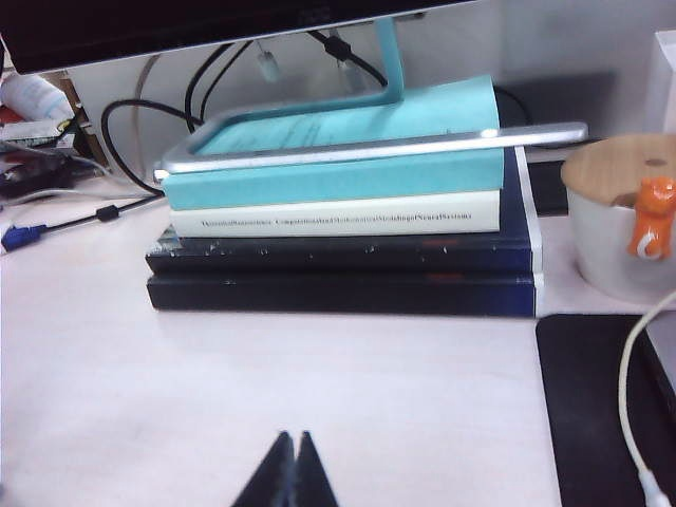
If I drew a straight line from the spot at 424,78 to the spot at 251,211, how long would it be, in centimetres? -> 27.0 centimetres
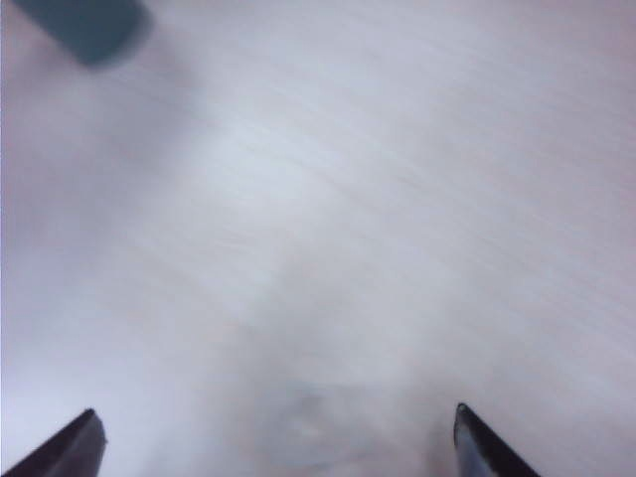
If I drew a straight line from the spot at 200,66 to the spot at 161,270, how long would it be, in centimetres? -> 9.9 centimetres
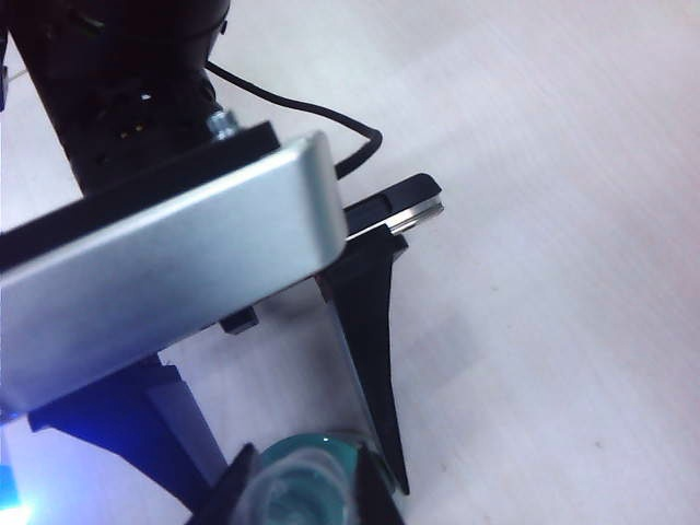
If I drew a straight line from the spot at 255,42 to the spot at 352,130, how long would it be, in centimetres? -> 8.6 centimetres
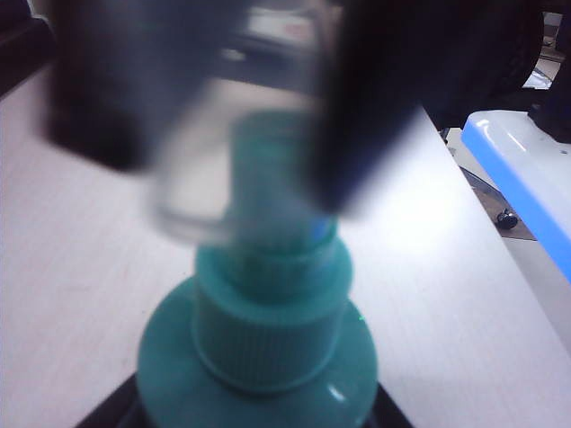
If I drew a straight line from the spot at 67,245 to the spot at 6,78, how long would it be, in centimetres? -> 16.1 centimetres
